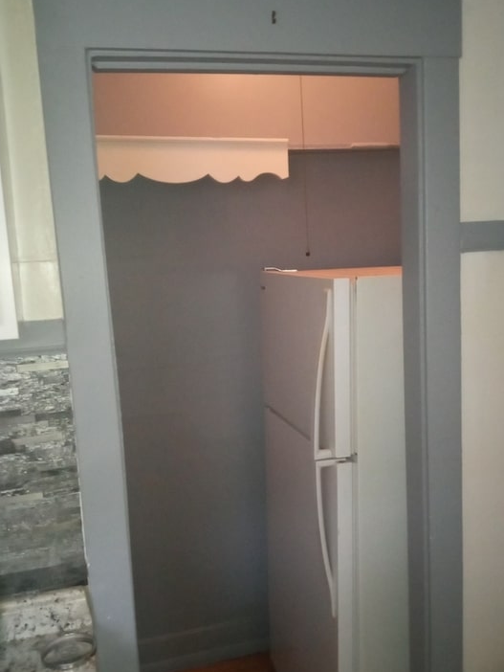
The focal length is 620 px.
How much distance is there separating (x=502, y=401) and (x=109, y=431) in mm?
998

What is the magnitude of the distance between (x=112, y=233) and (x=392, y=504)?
137 centimetres

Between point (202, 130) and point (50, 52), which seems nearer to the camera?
point (50, 52)

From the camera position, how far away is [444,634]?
160 centimetres

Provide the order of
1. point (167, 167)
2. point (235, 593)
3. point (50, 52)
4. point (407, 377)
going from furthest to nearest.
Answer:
point (235, 593), point (167, 167), point (407, 377), point (50, 52)

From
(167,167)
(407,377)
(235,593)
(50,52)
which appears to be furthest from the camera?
(235,593)

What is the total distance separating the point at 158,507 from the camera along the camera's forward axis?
2455 millimetres

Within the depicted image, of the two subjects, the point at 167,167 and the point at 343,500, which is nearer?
the point at 343,500

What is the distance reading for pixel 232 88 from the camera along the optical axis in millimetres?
2359

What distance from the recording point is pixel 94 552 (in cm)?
131

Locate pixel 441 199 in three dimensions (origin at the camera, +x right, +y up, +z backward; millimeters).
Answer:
(447, 321, -1471)

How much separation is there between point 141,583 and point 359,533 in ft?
3.76

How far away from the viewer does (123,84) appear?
225cm

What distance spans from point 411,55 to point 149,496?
1800 millimetres

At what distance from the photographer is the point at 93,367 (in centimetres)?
127

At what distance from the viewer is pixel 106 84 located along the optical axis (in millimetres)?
2231

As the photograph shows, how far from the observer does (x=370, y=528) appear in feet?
5.67

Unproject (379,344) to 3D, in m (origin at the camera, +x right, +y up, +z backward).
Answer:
(0.35, -0.02, -1.69)

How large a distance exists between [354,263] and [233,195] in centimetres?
58

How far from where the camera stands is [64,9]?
1197 mm

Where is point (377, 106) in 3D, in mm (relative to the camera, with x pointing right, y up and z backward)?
(500, 913, -2506)

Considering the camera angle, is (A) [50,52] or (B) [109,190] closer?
(A) [50,52]

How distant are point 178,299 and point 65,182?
118cm
